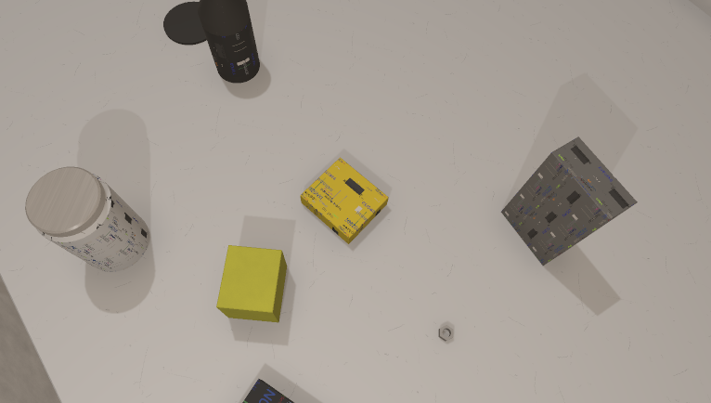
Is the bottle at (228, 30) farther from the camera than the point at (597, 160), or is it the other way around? the bottle at (228, 30)
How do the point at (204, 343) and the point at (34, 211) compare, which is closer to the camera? the point at (34, 211)
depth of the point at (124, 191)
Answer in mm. 656 mm
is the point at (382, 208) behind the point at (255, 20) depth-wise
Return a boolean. false
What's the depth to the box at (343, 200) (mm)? 635 mm
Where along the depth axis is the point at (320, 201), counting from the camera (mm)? 634 mm
